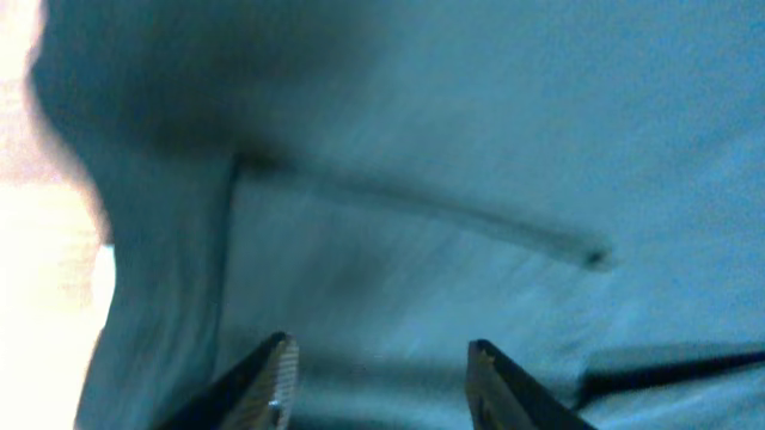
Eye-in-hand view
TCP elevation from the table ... 2.7 in
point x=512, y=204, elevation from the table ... 0.0 in
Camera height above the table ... 5.6 in
